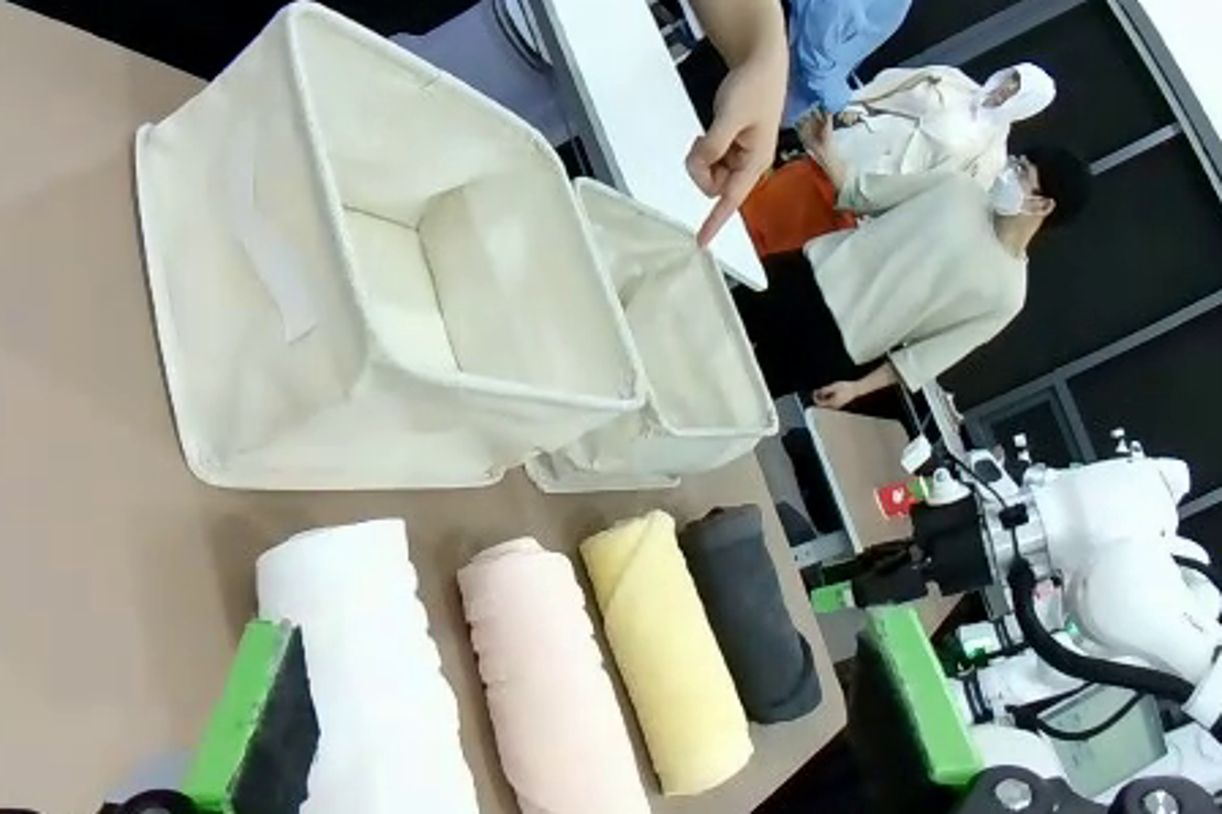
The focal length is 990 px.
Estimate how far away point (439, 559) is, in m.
0.603
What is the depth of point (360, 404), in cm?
44.2
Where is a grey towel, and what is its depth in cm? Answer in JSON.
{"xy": [725, 554], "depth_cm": 87.5}
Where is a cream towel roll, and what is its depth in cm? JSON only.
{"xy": [562, 739], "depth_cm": 54.2}
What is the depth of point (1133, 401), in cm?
341.2
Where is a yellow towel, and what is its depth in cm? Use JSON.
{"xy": [646, 597], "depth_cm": 71.1}
